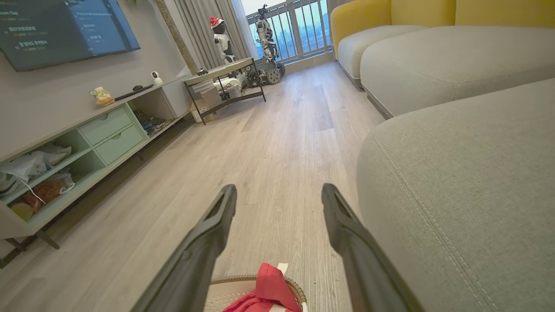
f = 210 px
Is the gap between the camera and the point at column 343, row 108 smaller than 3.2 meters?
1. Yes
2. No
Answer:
1.
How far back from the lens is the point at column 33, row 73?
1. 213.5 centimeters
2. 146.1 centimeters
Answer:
2.
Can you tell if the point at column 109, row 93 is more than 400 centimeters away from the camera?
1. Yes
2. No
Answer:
2.
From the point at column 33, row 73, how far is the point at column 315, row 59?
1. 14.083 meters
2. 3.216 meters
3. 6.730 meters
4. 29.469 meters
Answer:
2.
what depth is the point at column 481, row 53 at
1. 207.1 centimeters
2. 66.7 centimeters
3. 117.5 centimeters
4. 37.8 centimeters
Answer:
2.
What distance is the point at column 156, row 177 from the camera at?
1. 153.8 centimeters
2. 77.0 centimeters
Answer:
1.
